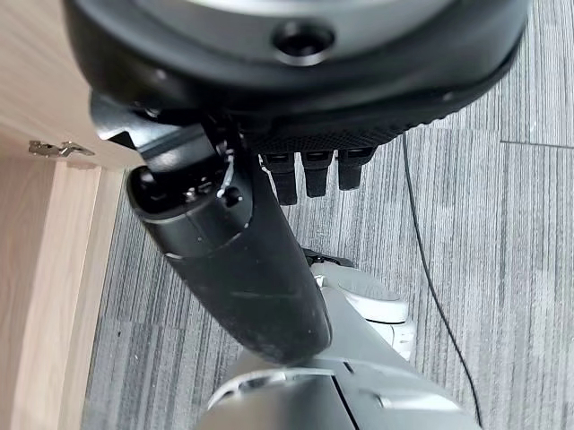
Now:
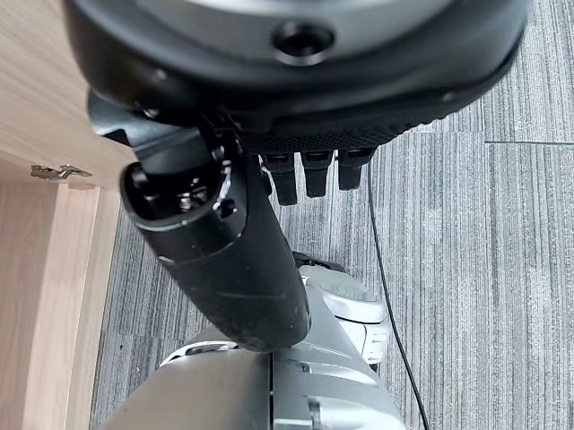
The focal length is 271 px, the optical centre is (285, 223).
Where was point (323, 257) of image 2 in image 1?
[332, 252]
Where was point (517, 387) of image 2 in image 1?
[516, 386]
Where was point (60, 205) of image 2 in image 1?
[58, 183]
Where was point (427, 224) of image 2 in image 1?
[438, 222]
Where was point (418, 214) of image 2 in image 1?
[430, 211]
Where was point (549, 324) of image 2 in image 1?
[551, 326]
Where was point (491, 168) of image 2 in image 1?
[504, 169]
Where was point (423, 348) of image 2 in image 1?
[428, 346]
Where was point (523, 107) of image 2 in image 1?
[539, 108]
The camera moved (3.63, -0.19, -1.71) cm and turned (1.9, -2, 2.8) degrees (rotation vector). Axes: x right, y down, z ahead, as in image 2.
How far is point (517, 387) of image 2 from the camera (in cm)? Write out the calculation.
Same point in image 1: (516, 386)
Lens distortion: small
Corrected for the turn = (516, 386) rotated by (-1.9, 2, -2.8) degrees = (546, 392)
Shift in x = 546 - 517 = 29 px
Pixels from centre = 546 - 285 = 261 px
Depth = (focal length * move right - pixels from centre * move ahead) / shift = (271 * 3.63 - 261 * (-1.71)) / 29 = (983.73 - (-446.31)) / 29 = 1430.04 / 29 = 49.3 cm
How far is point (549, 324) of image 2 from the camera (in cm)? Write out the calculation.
Same point in image 1: (551, 326)
Lens distortion: small
Corrected for the turn = (551, 326) rotated by (-1.9, 2, -2.8) degrees = (579, 326)
Shift in x = 579 - 549 = 30 px
Pixels from centre = 579 - 285 = 294 px
Depth = (focal length * move right - pixels from centre * move ahead) / shift = (271 * 3.63 - 294 * (-1.71)) / 30 = (983.73 - (-502.74)) / 30 = 1486.47 / 30 = 49.5 cm
